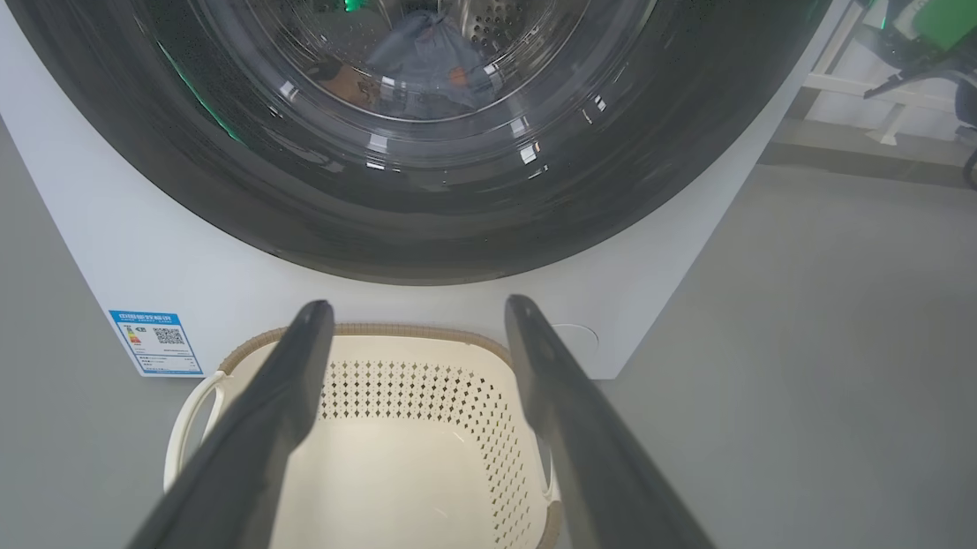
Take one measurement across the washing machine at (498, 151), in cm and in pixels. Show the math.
Physical size ≈ 56.2 cm
Edges: (19, 151), (760, 151)
Apparent size = 760 - 19 = 741 px
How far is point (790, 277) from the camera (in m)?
0.76
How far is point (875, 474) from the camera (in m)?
0.47
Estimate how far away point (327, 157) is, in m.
0.31
